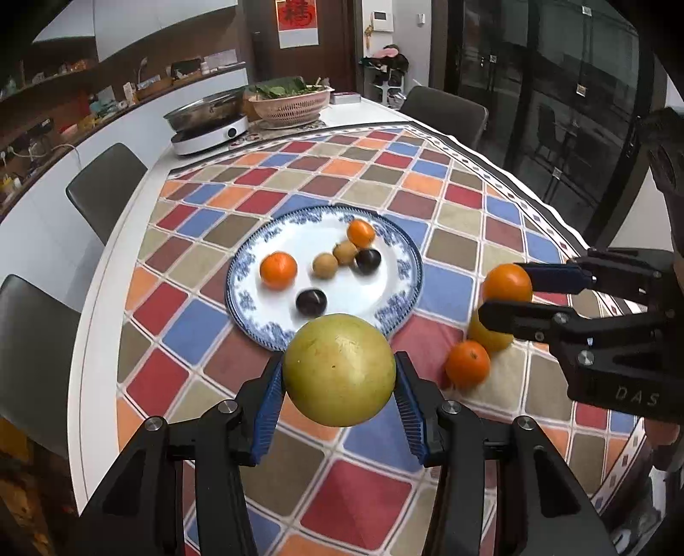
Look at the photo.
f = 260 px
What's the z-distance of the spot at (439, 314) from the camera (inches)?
10.0 in
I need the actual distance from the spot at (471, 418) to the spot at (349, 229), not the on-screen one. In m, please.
0.262 m
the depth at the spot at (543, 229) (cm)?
34.6 cm
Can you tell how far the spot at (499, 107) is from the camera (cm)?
108.5 cm
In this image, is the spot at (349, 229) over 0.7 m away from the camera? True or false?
False
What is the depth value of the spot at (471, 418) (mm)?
68 mm
